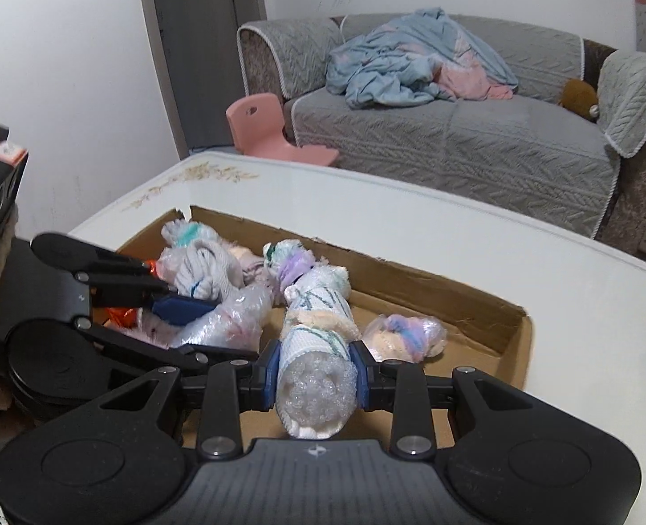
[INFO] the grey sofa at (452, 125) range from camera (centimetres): 90.7
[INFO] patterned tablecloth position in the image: Patterned tablecloth not found
